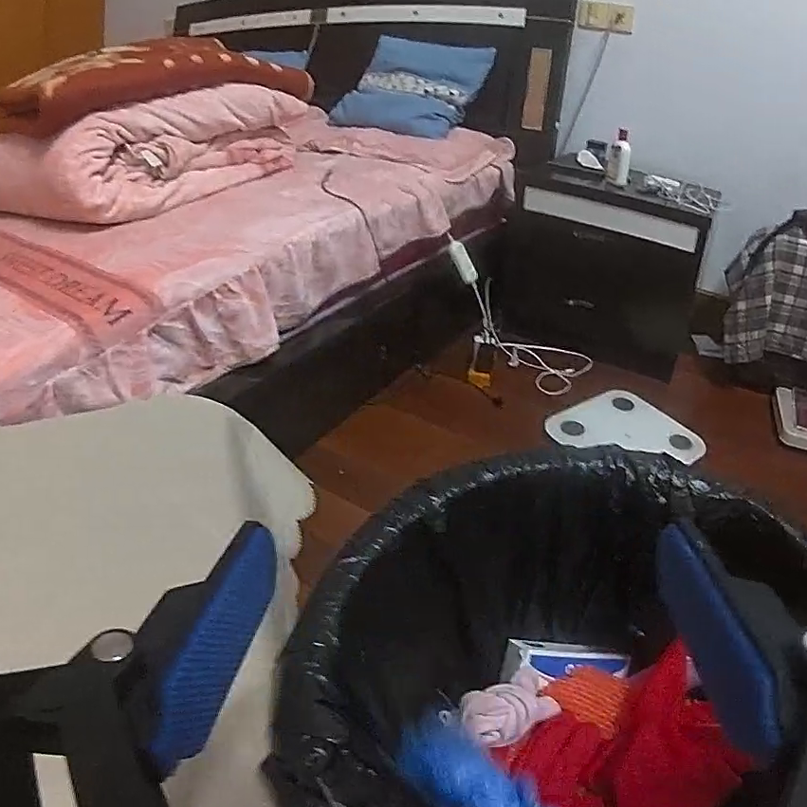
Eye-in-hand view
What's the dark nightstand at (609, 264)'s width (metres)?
0.523 metres

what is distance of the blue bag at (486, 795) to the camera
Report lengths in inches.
9.0 inches

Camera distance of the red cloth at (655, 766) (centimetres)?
26.3 centimetres

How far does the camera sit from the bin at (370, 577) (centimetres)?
28.9 centimetres

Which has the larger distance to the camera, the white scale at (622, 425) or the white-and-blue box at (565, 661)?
the white scale

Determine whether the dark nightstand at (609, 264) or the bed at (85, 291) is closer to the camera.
the bed

